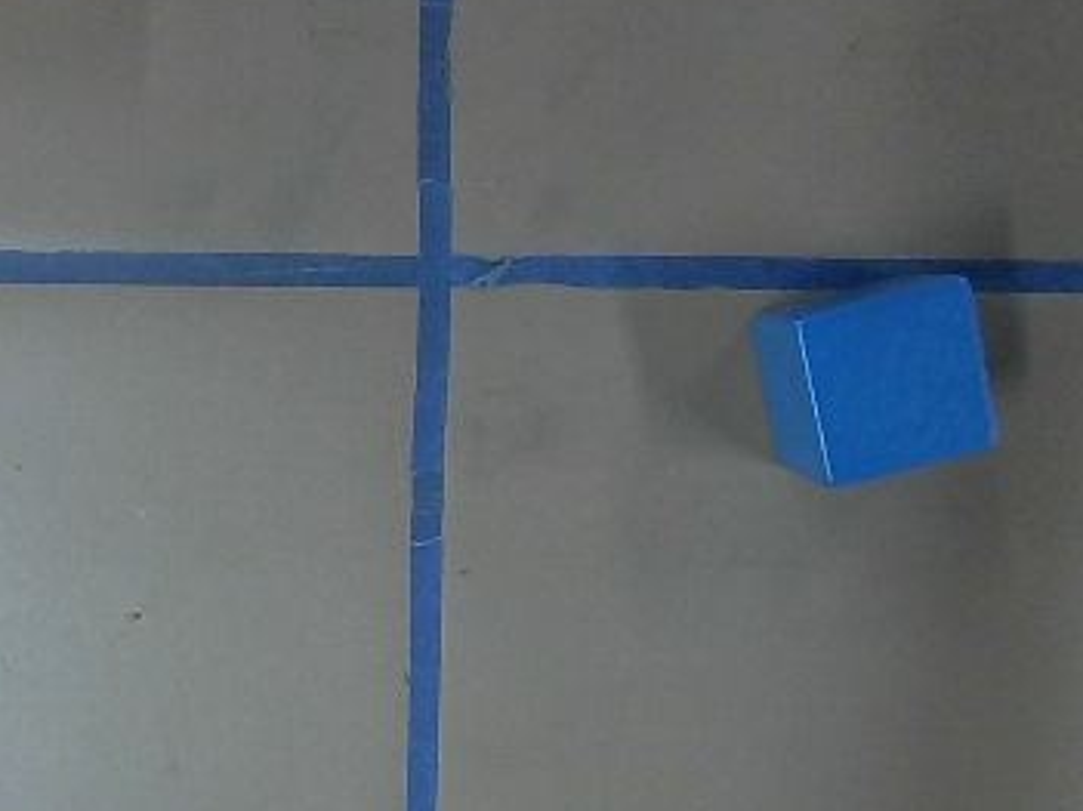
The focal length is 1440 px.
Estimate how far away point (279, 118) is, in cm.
43.3
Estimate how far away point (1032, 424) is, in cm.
45.2
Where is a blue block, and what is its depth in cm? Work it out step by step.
Pixel: (877, 383)
Edges: (766, 405), (983, 359)
Size in the image = √((983 - 766)² + (405 - 359)²) = 222 px
Real size ≈ 6.3 cm
Depth = focal length · real size / size in the image = 1440 · 6.3 / 222 = 40.9 cm
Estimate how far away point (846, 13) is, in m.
0.427
